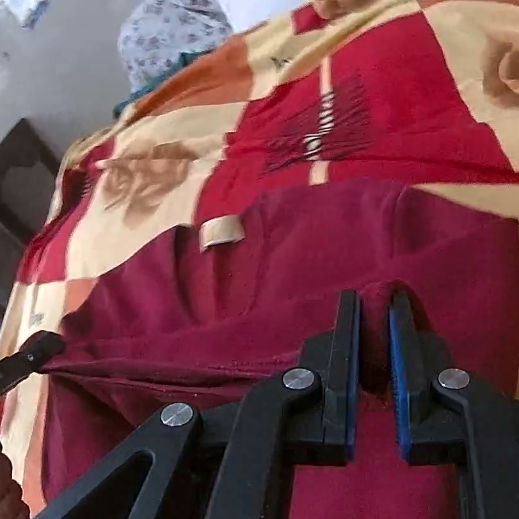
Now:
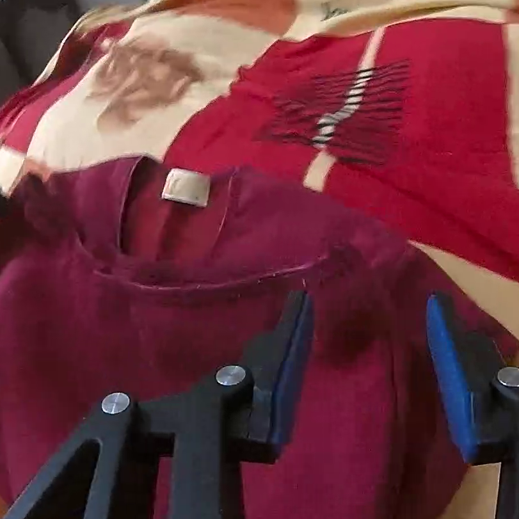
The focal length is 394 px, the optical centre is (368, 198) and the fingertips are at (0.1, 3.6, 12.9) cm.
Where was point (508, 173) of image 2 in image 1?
[468, 116]
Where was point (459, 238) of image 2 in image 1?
[445, 171]
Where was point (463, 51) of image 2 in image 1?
[399, 45]
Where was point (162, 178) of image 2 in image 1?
[197, 236]
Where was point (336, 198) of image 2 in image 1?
[340, 180]
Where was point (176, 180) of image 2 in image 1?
[212, 228]
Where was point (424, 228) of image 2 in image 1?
[416, 175]
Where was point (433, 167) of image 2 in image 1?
[407, 135]
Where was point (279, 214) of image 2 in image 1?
[302, 215]
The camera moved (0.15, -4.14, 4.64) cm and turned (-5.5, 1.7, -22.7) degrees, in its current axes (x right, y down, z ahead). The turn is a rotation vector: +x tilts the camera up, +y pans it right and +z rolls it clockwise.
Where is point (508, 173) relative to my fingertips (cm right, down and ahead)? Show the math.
Same point in image 1: (468, 116)
Lens distortion: small
With the camera's turn undone = (468, 116) rotated by (5.5, -1.7, 22.7) degrees = (489, 121)
Parallax in y = 121 - 173 = -52 px
Pixels from centre = 121 - 198 = -77 px
Depth = (focal length * move down - pixels from centre * move ahead) / parallax = (394 * (-4.14) - (-77) * 4.64) / (-52) = (-1631.16 - (-357.28)) / (-52) = -1273.88 / (-52) = 24.5 cm
Right of the camera ~ 9.1 cm
Down from the camera ~ -1.6 cm
From the fingertips = (right, down, depth) - fingertips = (9.1, -1.6, 24.5) - (0.1, 3.6, 12.9) = (9.0, -5.2, 11.6) cm
Would closing now pinch that exact spot? no
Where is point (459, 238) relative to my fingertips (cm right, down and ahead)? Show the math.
Same point in image 1: (445, 171)
Lens distortion: small
With the camera's turn undone = (445, 171) rotated by (5.5, -1.7, 22.7) degrees = (446, 164)
Parallax in y = 164 - 238 = -74 px
Pixels from centre = 164 - 198 = -34 px
Depth = (focal length * move down - pixels from centre * move ahead) / parallax = (394 * (-4.14) - (-34) * 4.64) / (-74) = (-1631.16 - (-157.76)) / (-74) = -1473.4 / (-74) = 19.9 cm
Right of the camera = (x - centre x) * depth / focal length = (459 - 368) * 19.9 / 394 = 4.6 cm
Down from the camera = (y - centre y) * depth / focal length = (238 - 198) * 19.9 / 394 = 2.0 cm
From the fingertips = (right, down, depth) - fingertips = (4.6, 2.0, 19.9) - (0.1, 3.6, 12.9) = (4.5, -1.6, 7.0) cm
Would closing now pinch that exact spot? no
